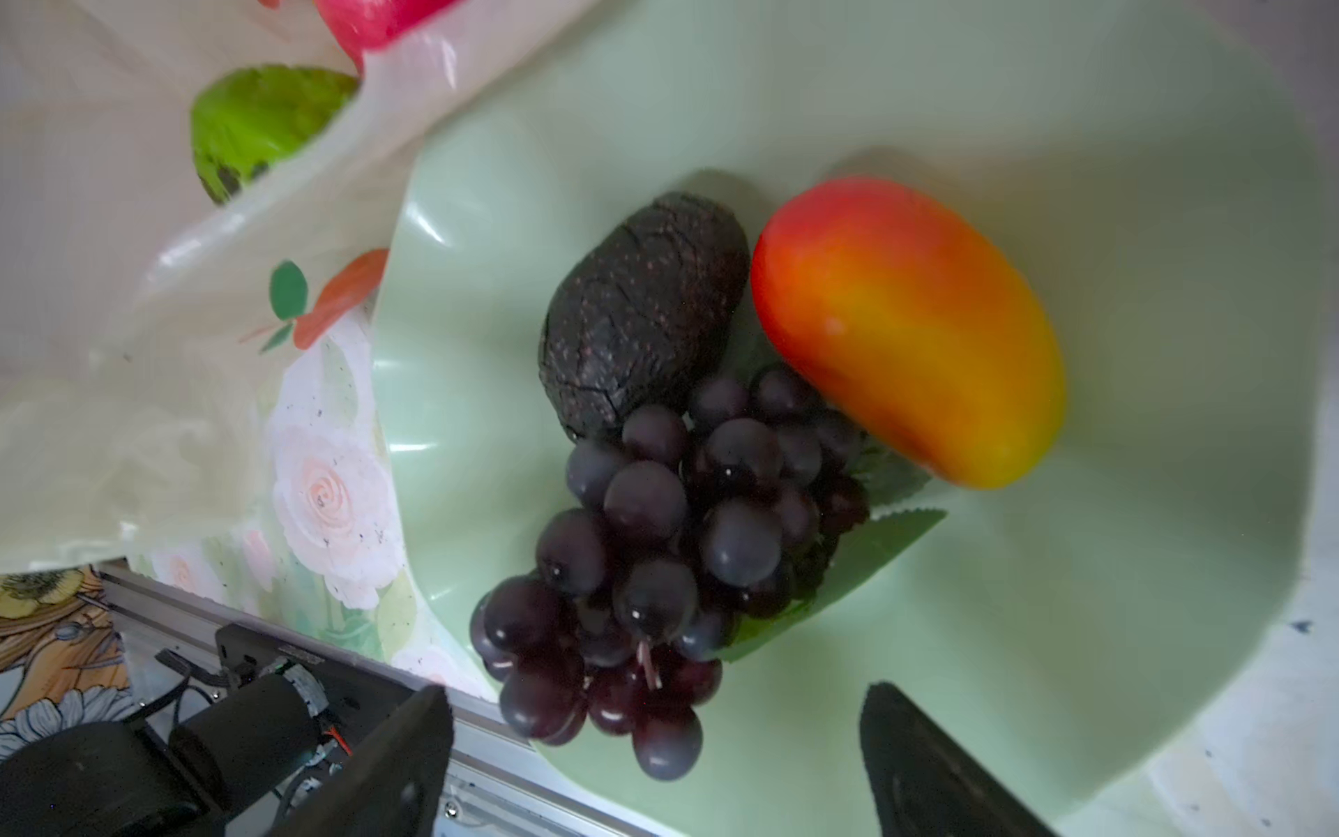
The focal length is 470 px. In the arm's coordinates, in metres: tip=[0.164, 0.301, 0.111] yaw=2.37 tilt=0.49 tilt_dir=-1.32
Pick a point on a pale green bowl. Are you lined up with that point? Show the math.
Pale green bowl: pixel (1109, 137)
Spot straight below the gripper: (691, 641)
Error right in the picture ≈ 0.069 m
Error up in the picture ≈ 0.101 m
Picture right, in the arm's axes = (cos(yaw), sin(yaw)) = (cos(2.37), sin(2.37)) = (-0.717, 0.697)
Picture up, in the arm's axes = (-sin(yaw), cos(yaw)) = (-0.697, -0.717)
Move = error right × picture right + error up × picture up = 0.069 × (-0.717, 0.697) + 0.101 × (-0.697, -0.717) = (-0.120, -0.024) m
Goal = tip + move = (0.164, 0.301) + (-0.120, -0.024) = (0.044, 0.277) m
Distance to move = √((-0.120)² + (-0.024)²) = 0.122 m
Lined up (within 0.02 m)? 0.122 ≥ 0.02, so no
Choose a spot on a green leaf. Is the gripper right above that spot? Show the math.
Green leaf: pixel (286, 280)
Spot straight below the gripper: (691, 641)
Error right in the picture ≈ -0.152 m
Error up in the picture ≈ 0.086 m
Picture right, in the arm's axes = (cos(yaw), sin(yaw)) = (cos(2.37), sin(2.37)) = (-0.717, 0.697)
Picture up, in the arm's axes = (-sin(yaw), cos(yaw)) = (-0.697, -0.717)
Move = error right × picture right + error up × picture up = -0.152 × (-0.717, 0.697) + 0.086 × (-0.697, -0.717) = (0.049, -0.168) m
Goal = tip + move = (0.164, 0.301) + (0.049, -0.168) = (0.213, 0.133) m
Distance to move = √(0.049² + (-0.168)²) = 0.175 m
Lined up (within 0.02 m)? 0.175 ≥ 0.02, so no
